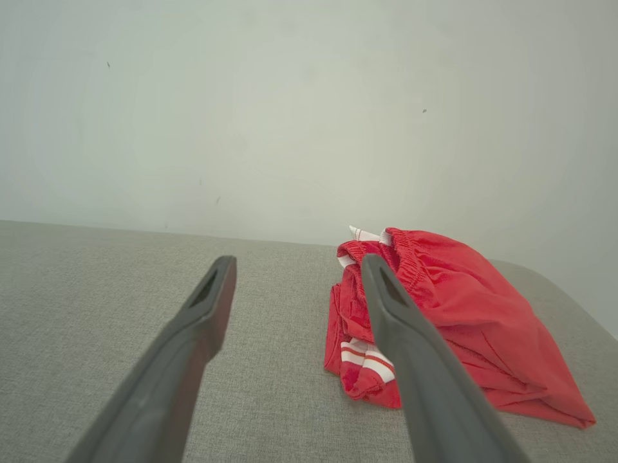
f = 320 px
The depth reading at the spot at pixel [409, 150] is 56 centimeters.
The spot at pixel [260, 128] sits 56 centimeters from the camera.
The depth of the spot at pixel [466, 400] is 6 centimeters.
